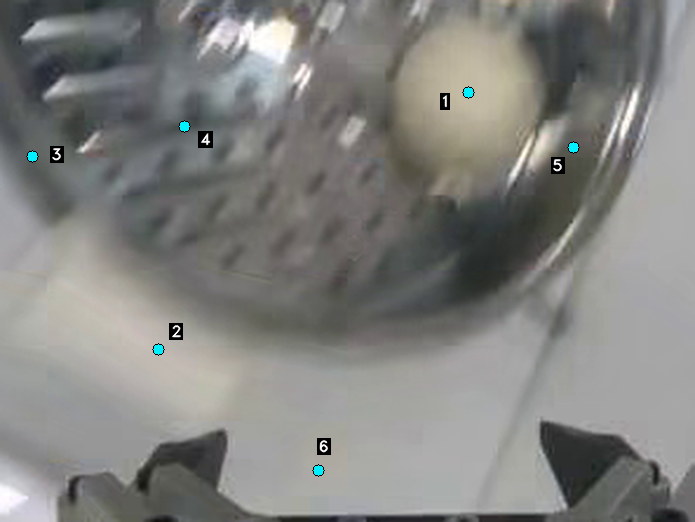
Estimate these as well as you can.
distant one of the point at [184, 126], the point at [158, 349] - The point at [184, 126]
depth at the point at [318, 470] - 0.52 metres
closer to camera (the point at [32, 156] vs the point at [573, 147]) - The point at [32, 156]
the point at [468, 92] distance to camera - 0.34 metres
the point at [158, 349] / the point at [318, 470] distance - 0.27 metres
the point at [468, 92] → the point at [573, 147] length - 0.05 metres
